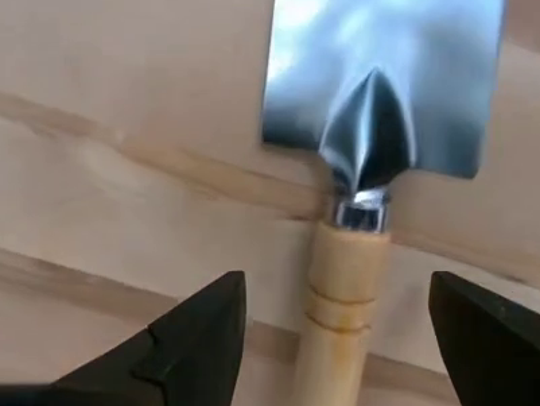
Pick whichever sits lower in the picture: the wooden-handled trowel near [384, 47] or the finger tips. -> The finger tips.
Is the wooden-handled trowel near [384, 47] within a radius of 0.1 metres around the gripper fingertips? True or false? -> True.
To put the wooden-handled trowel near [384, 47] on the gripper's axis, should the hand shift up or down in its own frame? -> Up.
